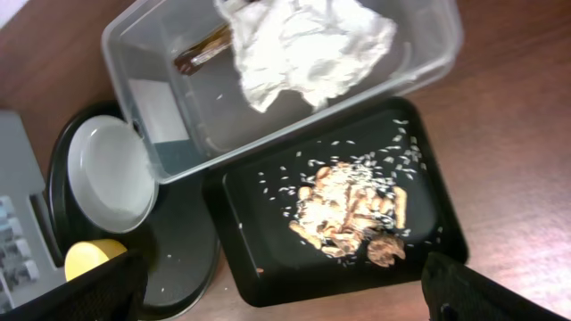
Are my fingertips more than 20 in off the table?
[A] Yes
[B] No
B
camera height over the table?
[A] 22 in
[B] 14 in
B
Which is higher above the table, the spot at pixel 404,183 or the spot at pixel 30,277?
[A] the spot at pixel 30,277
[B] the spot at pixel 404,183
A
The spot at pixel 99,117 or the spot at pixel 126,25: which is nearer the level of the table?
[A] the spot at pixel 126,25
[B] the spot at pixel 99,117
B
